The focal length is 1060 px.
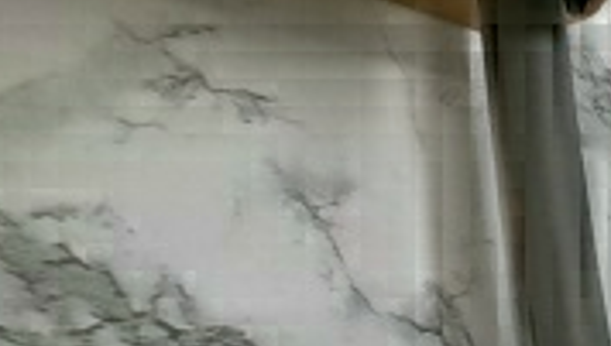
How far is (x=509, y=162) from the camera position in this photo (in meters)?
0.20

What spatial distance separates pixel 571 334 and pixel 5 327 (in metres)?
0.10

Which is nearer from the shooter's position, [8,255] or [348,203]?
[8,255]

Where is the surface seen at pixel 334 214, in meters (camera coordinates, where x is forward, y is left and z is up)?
(0.209, -0.006, -0.008)

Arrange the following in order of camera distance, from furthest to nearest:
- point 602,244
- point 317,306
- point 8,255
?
point 602,244
point 317,306
point 8,255

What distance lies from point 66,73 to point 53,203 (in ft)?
0.07

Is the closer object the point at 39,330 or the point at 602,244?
the point at 39,330

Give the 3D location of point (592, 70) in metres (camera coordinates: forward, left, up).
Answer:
(0.259, -0.071, 0.026)

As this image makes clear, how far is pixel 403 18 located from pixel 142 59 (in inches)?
2.45

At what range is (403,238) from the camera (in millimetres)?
217

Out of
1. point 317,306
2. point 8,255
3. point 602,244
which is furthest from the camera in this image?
point 602,244

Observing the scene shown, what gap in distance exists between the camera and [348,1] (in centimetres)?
21.9

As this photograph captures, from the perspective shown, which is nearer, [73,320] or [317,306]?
[73,320]

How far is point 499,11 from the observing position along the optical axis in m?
0.20

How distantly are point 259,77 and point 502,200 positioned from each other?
52mm

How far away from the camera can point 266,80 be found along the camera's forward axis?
0.671ft

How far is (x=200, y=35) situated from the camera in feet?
0.65

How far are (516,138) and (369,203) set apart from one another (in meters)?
0.03

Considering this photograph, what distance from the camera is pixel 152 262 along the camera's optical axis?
18.6cm

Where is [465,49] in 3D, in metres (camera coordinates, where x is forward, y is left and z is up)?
(0.235, -0.036, 0.028)

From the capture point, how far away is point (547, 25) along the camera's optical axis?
0.658ft

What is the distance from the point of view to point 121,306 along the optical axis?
0.596 feet
